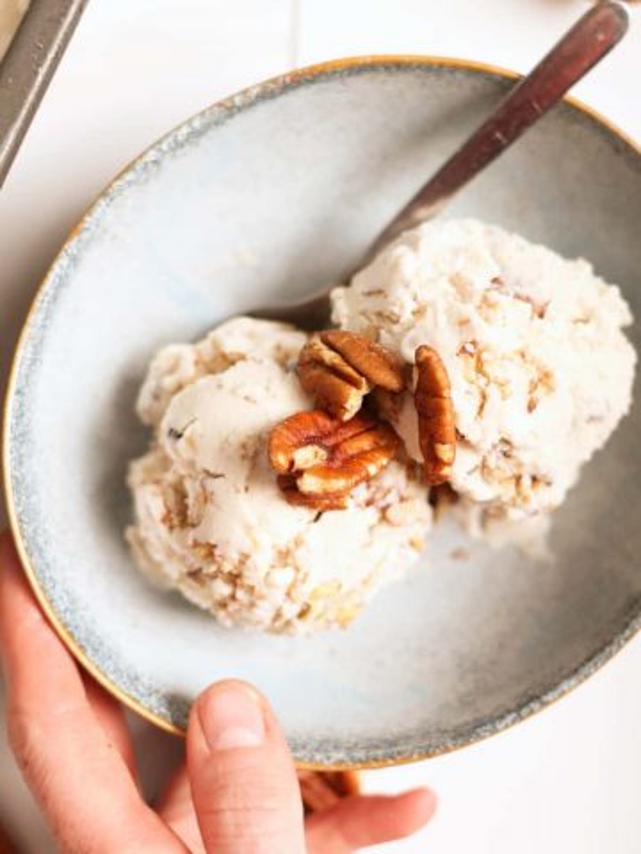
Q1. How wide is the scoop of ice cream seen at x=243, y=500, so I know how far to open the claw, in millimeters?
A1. 58 mm

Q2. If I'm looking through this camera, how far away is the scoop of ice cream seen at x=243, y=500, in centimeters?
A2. 34.0 cm

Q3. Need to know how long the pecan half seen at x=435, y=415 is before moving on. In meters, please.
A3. 0.027 m

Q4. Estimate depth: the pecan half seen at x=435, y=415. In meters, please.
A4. 0.323 m

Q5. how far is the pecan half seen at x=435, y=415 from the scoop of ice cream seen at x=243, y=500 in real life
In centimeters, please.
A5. 4.6 cm

